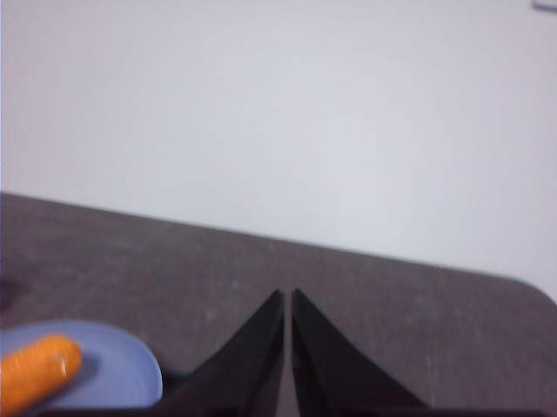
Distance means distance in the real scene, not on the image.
**Kindly provide the distance between pixel (280, 43) and pixel (226, 331). Tell me briefly.**
Roughly 47.2 centimeters in a straight line.

**What's the depth of the corn at (35, 373) in this frame? Answer in a sentence.**
I'd estimate 32.8 centimeters.

**How far is the plate at (123, 374) from me, looking through this camera? Tell me briefly.**
Roughly 38.7 centimeters from the viewpoint.

**whether pixel (470, 105) is farther from the viewer than pixel (177, 206)
Yes or no?**
No.

**Which has more distance from the camera: pixel (280, 43) or pixel (226, 331)? Answer in a sentence.**
Pixel (280, 43) is the more distant one.

**What's the distance to pixel (181, 136) from the camera position? Answer in a sentence.**
The depth is 73.6 centimeters.

